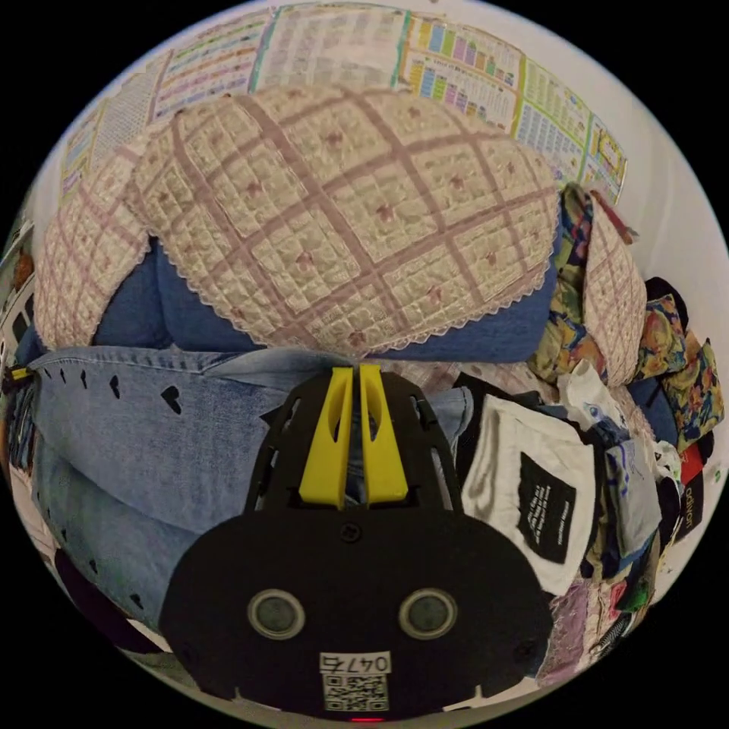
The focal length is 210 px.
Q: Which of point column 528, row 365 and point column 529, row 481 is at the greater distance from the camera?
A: point column 528, row 365
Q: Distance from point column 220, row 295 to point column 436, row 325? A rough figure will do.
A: around 52 cm
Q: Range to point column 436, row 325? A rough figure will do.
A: around 51 cm
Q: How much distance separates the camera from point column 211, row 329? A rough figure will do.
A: around 47 cm
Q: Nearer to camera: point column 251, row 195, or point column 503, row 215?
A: point column 251, row 195
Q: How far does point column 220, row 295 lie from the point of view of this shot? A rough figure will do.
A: around 41 cm
